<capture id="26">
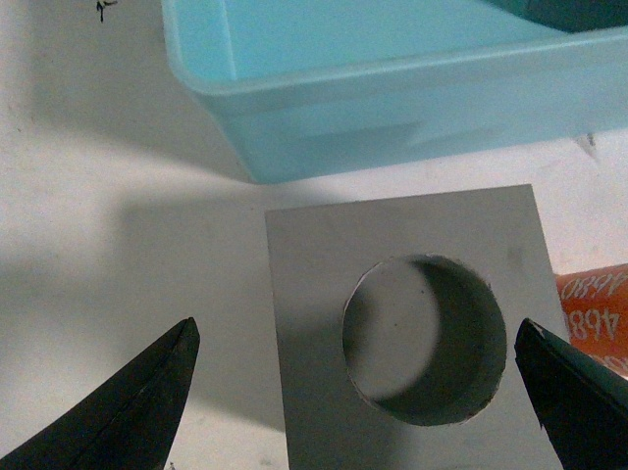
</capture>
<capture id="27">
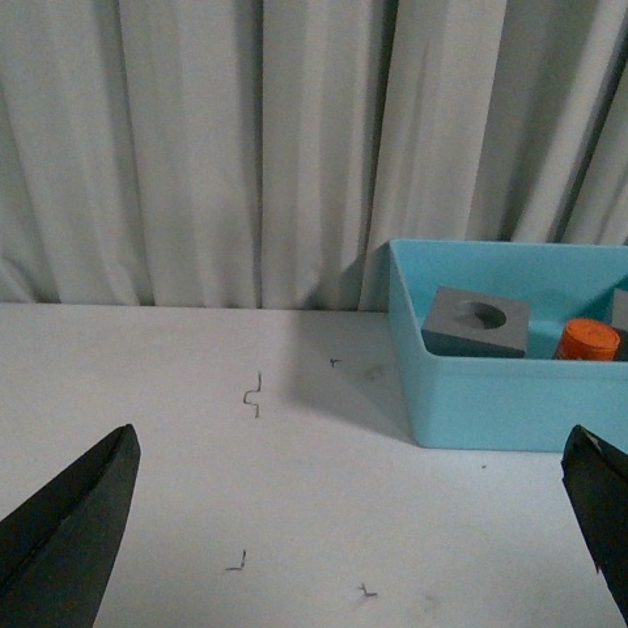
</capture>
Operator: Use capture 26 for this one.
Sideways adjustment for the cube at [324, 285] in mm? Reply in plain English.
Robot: My estimate is 5 millimetres left.
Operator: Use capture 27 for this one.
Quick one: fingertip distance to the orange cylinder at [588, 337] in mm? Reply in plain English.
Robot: The gap is 430 millimetres.
